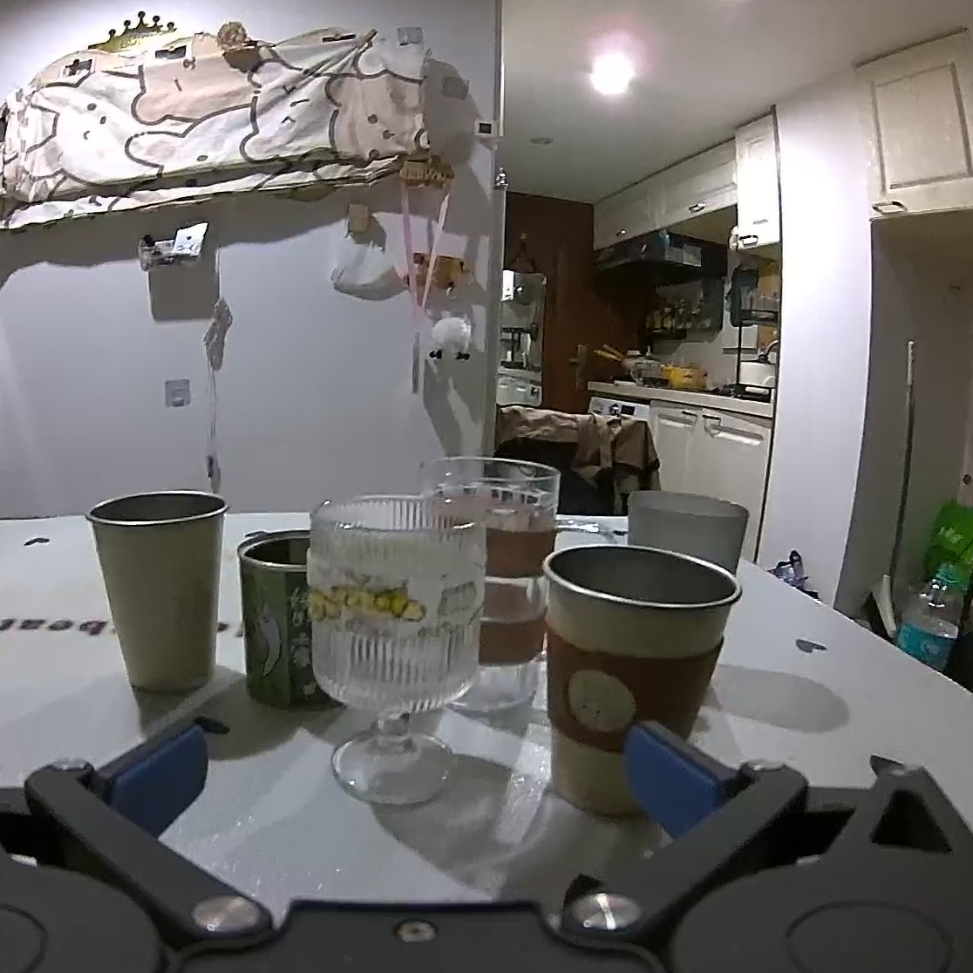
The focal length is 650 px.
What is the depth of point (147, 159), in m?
1.052
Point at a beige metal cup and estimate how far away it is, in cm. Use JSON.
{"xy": [158, 541], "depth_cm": 30.9}
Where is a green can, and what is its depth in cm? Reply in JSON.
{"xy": [275, 577], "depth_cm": 31.7}
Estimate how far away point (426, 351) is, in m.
1.286
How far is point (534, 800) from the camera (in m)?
0.270
